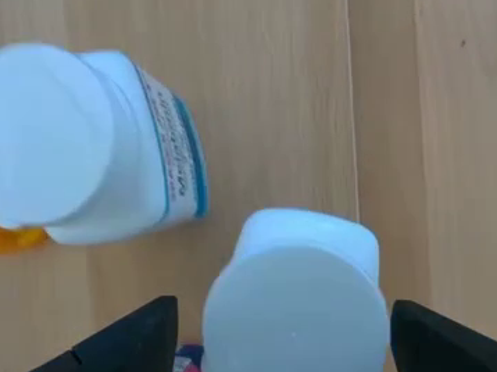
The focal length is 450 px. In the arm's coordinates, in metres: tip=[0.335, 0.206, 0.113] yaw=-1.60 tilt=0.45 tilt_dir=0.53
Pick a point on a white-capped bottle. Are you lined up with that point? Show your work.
White-capped bottle: pixel (297, 328)
Spot straight below the gripper: (286, 319)
Gap right in the image: about 0.005 m
Gap up in the image: about 0.000 m
Image right, in the arm's axes = (cos(yaw), sin(yaw)) = (cos(-1.60), sin(-1.60)) = (-0.029, -1.000)
Image up, in the arm's axes = (-sin(yaw), cos(yaw)) = (1.000, -0.029)
Move = gap right * image right + gap up * image up = 0.005 * (-0.029, -1.000) + 0.000 * (1.000, -0.029) = (0.000, -0.005) m
Goal = tip + move = (0.335, 0.206) + (0.000, -0.005) = (0.335, 0.201) m
Distance to move = sqrt(0.000^2 + (-0.005)^2) = 0.005 m
Lined up (within 0.02 m)? 0.005 < 0.02, so yes
